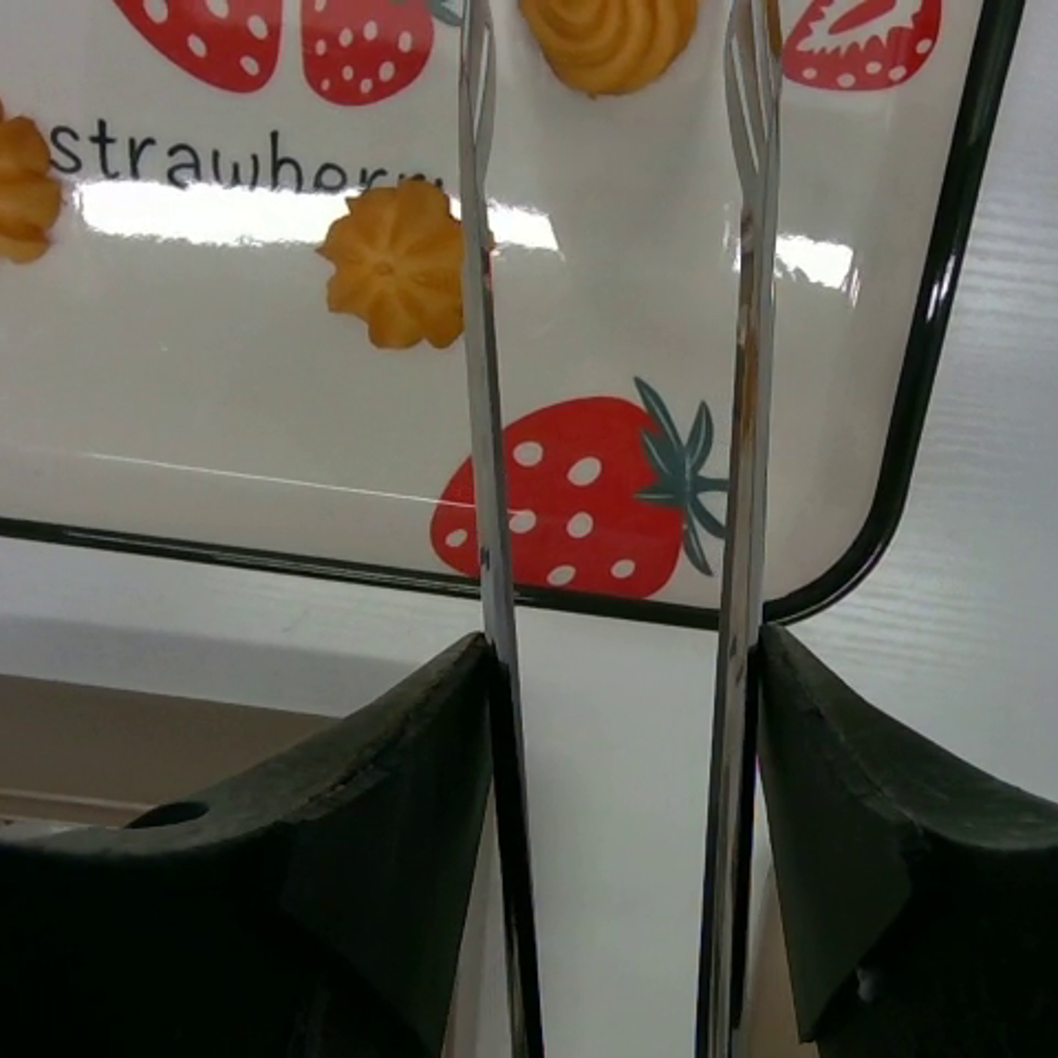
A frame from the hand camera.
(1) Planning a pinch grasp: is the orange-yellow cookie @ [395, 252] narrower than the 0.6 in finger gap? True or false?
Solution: False
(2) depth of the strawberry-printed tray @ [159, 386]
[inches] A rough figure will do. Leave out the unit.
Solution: 9
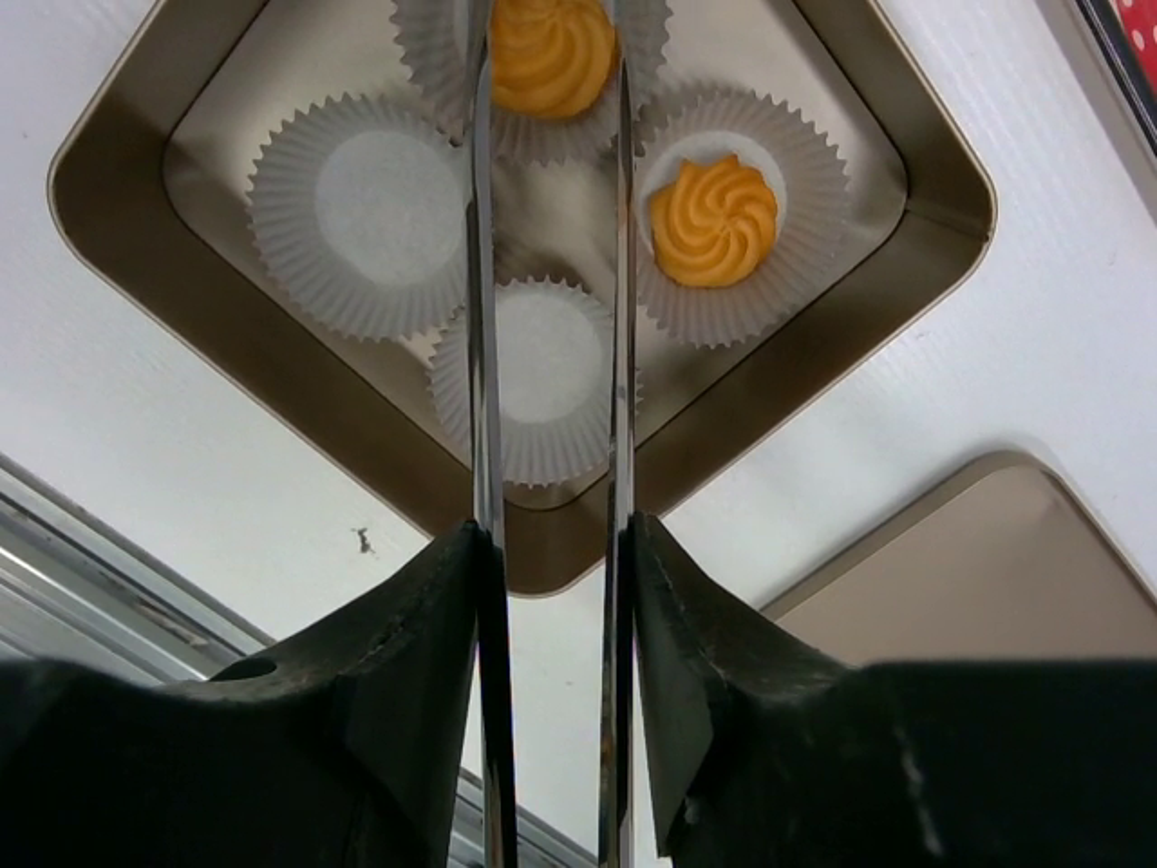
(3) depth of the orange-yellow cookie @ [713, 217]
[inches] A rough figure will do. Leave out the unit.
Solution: 9
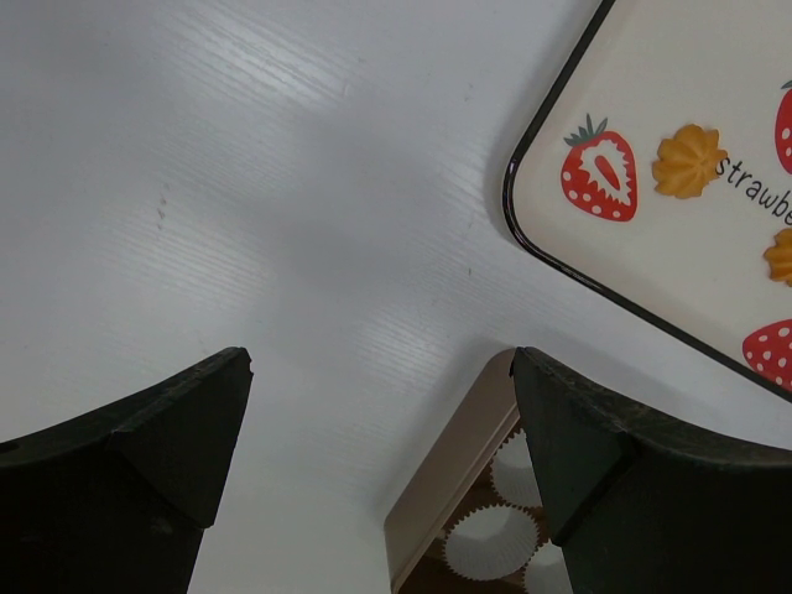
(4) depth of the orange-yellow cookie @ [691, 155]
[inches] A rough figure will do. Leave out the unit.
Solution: 11
